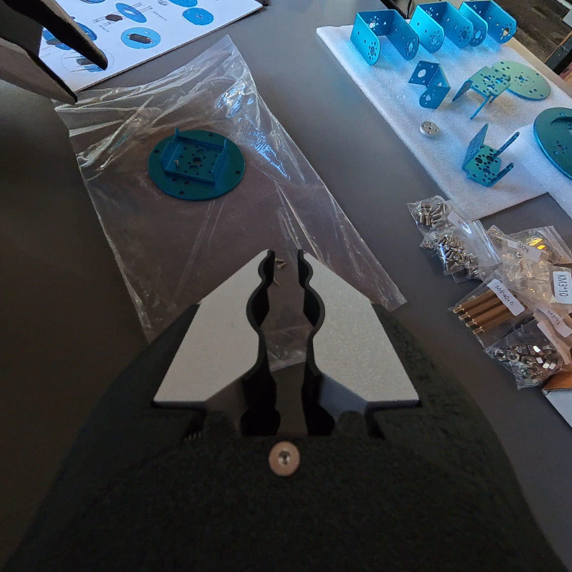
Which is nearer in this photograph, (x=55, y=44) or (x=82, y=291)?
(x=82, y=291)

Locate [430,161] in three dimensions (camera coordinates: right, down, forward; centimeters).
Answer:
(14.6, -12.6, 25.5)

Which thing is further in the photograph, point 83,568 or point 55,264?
point 55,264

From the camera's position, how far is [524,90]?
32.2cm

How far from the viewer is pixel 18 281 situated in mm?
170

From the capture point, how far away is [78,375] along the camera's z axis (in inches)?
6.08

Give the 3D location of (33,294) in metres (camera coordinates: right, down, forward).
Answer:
(-0.163, 0.005, 0.168)

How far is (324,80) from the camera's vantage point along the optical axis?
29.0 centimetres

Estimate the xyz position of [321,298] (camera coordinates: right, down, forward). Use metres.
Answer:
(0.014, 0.005, 0.098)

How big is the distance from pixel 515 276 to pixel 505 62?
35.3 centimetres

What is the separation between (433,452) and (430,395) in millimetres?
14

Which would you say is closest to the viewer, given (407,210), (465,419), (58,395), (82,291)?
(465,419)

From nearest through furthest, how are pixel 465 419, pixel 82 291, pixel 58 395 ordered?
1. pixel 465 419
2. pixel 58 395
3. pixel 82 291

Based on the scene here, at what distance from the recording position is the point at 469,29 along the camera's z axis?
1.075ft

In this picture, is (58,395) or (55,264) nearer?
(58,395)

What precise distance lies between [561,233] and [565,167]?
65mm

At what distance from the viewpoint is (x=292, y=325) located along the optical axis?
180 millimetres

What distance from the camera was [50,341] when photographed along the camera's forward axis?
159 mm

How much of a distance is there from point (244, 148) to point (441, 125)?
22.0 centimetres

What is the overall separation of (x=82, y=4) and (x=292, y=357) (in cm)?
44.5

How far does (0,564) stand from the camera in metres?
0.122

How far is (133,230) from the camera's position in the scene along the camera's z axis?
19.3 centimetres

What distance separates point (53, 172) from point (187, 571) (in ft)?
0.887
